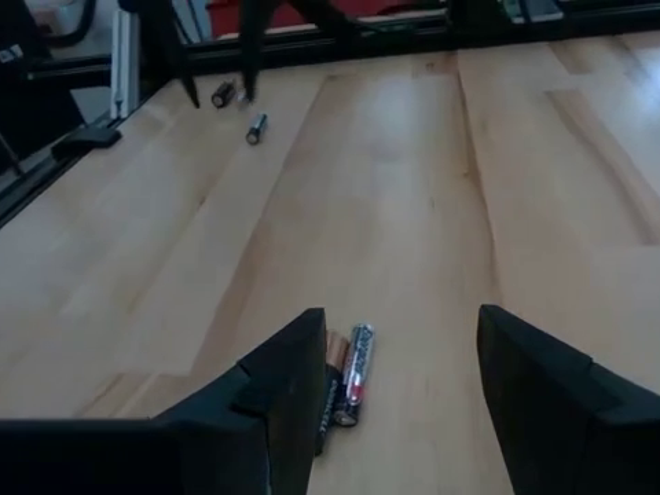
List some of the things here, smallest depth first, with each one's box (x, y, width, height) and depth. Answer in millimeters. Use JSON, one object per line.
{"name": "black and copper battery", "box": [334, 323, 40, 105], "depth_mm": 176}
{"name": "black and copper battery", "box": [246, 113, 22, 33], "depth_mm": 365}

